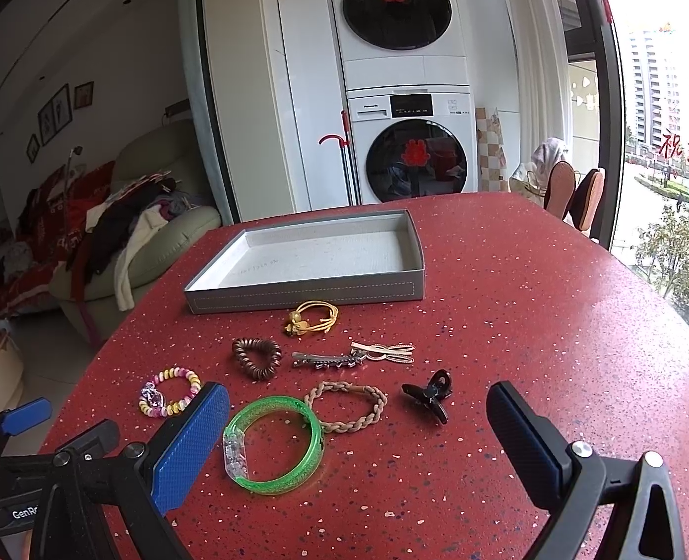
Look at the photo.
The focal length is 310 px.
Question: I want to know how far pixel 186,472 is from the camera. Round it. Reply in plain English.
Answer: From the lens, pixel 186,472 is about 7 cm away.

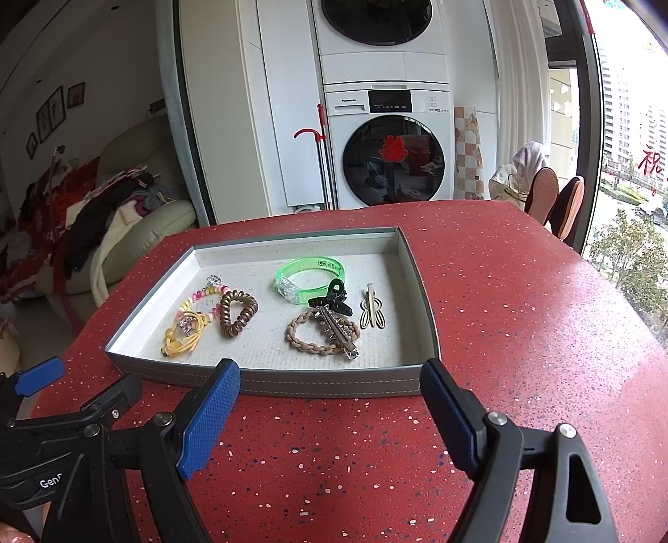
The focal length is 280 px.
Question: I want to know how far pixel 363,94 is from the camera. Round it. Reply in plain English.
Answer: From the lens, pixel 363,94 is about 106 cm away.

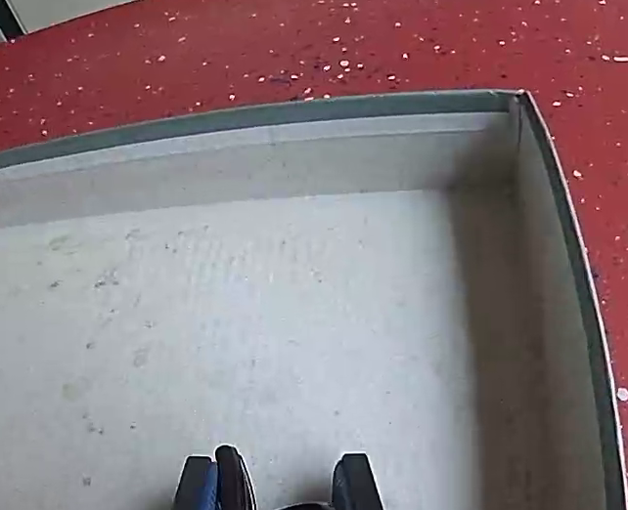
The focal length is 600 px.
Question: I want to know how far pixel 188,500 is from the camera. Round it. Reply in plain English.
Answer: From the lens, pixel 188,500 is about 9 cm away.

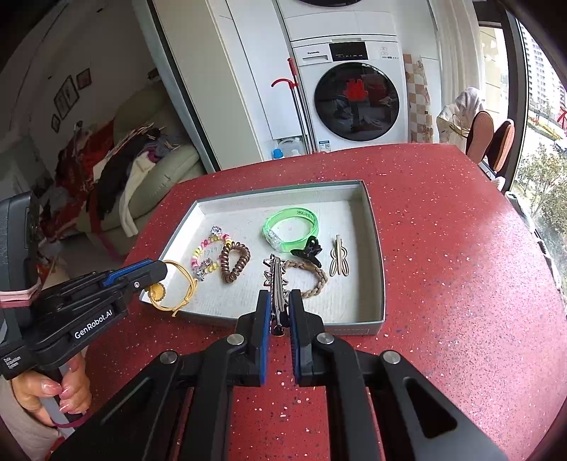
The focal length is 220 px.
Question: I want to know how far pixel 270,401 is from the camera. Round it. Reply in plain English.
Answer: From the lens, pixel 270,401 is about 16 cm away.

